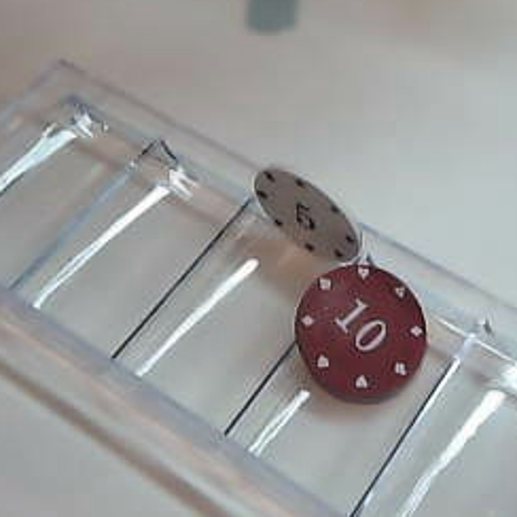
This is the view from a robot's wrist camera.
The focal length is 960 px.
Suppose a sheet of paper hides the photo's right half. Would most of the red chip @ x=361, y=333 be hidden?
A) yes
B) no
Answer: A
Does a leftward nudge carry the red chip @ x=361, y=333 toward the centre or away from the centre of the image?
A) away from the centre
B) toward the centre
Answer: B
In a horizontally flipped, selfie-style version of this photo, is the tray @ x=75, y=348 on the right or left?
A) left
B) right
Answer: B
